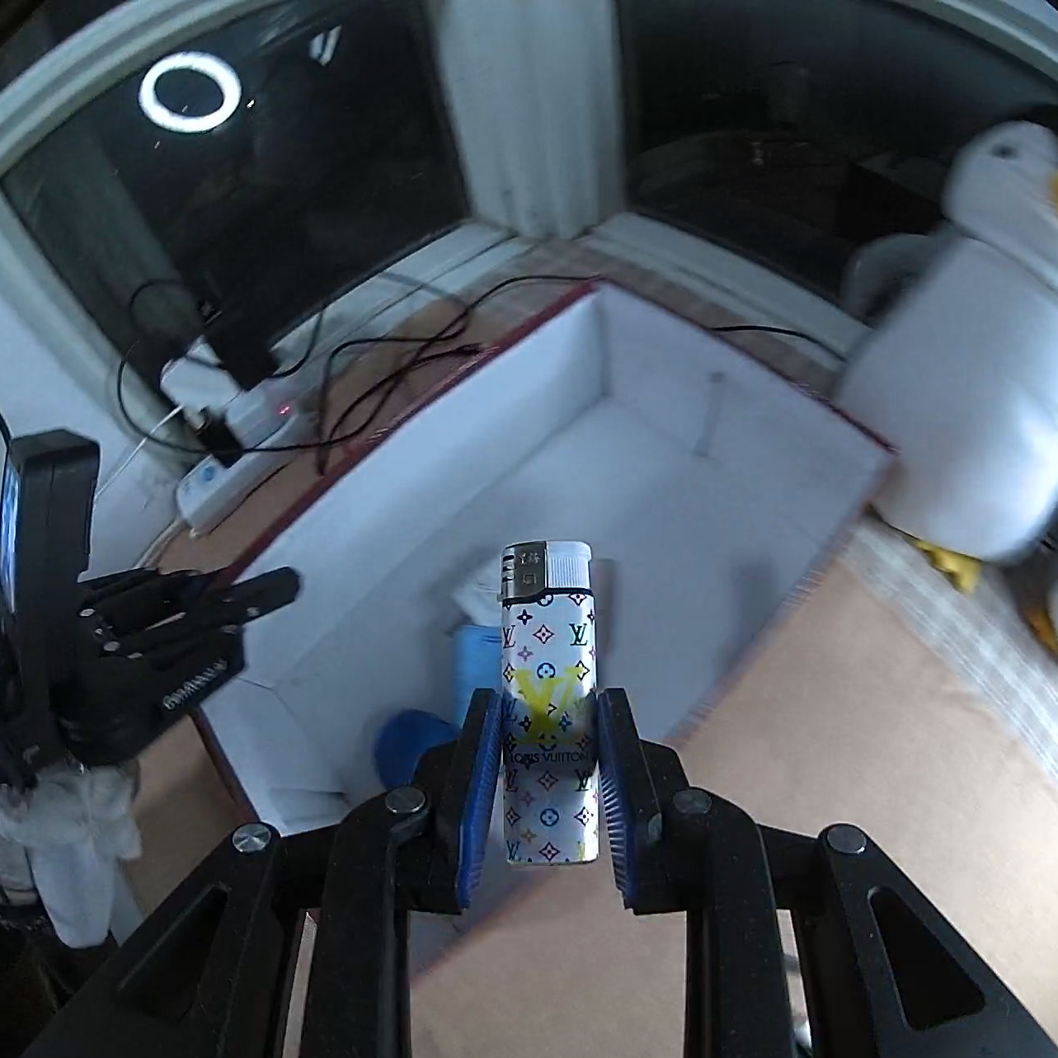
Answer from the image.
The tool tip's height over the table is 133 millimeters.
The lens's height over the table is 265 millimeters.
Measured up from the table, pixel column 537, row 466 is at 0 millimeters.
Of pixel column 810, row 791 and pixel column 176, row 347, pixel column 810, row 791 is lower.
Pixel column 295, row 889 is 193 millimeters above the table.
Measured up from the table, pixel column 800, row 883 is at 184 millimeters.
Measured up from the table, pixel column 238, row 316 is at 112 millimeters.
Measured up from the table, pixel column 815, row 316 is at 16 millimeters.
